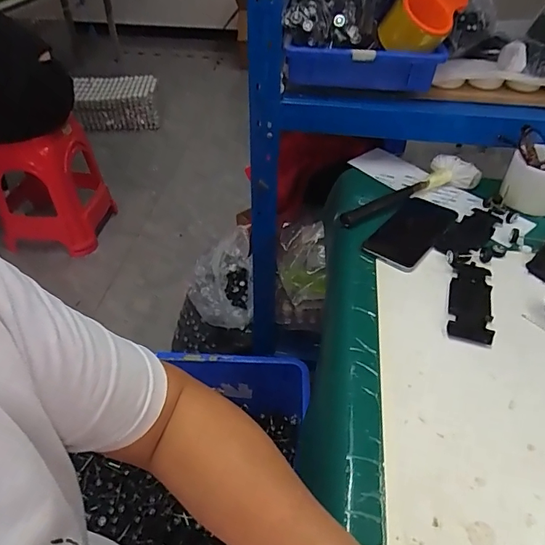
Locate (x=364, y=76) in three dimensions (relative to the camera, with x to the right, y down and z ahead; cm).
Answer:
(14.3, -30.6, 69.7)

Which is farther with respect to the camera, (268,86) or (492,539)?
(268,86)

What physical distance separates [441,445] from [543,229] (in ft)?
1.397

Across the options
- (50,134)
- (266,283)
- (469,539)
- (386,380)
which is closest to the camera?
(469,539)

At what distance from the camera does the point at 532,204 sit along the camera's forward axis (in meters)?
0.674

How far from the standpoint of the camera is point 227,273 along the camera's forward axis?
54.54 inches

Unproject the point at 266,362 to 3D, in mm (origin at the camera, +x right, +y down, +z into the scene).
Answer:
(-13, 205, 1020)

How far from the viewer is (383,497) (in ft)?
1.202

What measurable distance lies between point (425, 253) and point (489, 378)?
20.2cm

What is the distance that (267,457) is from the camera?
31.5cm

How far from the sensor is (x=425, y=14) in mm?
672

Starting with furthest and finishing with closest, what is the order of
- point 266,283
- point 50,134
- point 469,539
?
point 50,134
point 266,283
point 469,539

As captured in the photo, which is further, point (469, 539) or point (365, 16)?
point (365, 16)

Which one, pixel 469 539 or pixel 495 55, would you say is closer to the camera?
pixel 469 539

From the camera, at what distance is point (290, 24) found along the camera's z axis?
0.699 meters

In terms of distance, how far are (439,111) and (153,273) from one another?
1.330 metres

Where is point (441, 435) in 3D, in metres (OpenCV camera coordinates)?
(0.153, 0.148, 0.405)

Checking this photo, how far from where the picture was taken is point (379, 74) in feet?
2.260

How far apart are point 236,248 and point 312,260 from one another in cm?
57.6

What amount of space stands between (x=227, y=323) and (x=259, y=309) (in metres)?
0.129

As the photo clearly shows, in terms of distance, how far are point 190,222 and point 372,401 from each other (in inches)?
68.89

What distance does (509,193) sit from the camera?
676mm

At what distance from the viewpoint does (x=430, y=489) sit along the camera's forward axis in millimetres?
370
